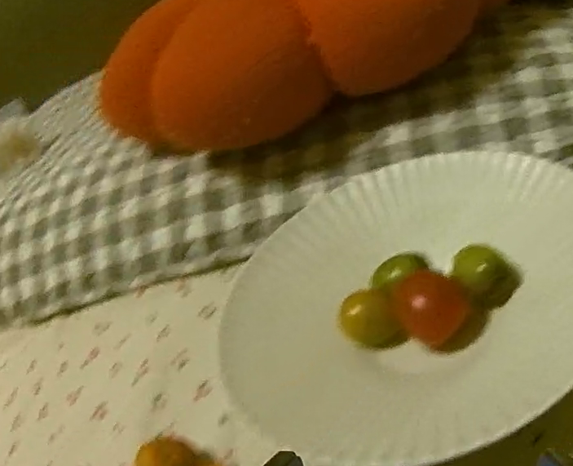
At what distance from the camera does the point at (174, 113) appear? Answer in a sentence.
Measured from the camera, the point at (174, 113) is 412 millimetres away.

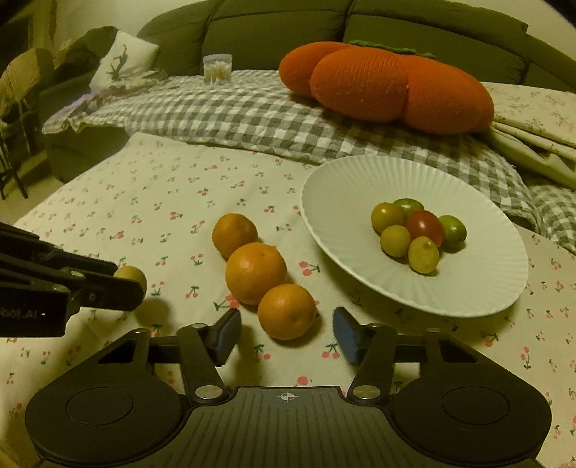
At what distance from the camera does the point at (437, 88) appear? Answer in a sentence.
Measured from the camera, the point at (437, 88) is 248 millimetres away.

